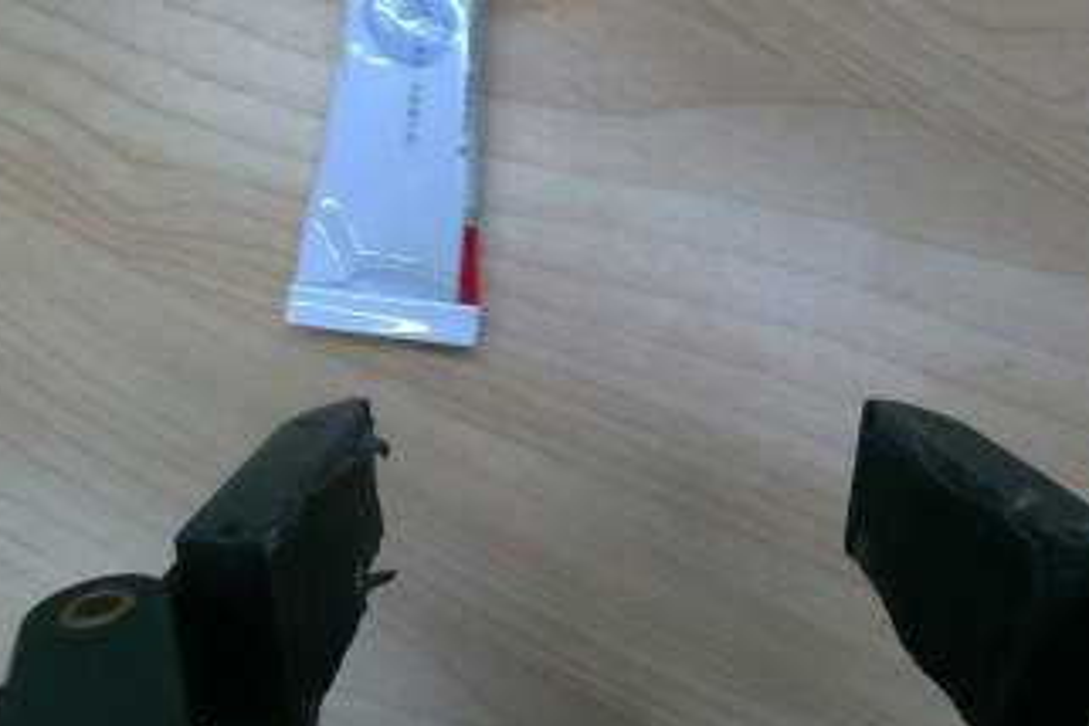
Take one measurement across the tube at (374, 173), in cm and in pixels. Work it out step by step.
Physical size ≈ 2.8 cm
Opposite edges: (317, 173), (476, 173)
Size in pixels = 476 - 317 = 159 px
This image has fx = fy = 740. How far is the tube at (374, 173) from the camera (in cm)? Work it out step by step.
Distance = focal length · physical size / size in pixels = 740 · 2.8 / 159 = 13.0 cm
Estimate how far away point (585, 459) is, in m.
0.14
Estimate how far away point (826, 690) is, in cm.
13.8
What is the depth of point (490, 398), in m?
0.14
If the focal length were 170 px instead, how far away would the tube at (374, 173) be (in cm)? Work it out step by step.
Distance = focal length · physical size / size in pixels = 170 · 2.8 / 159 = 3.0 cm
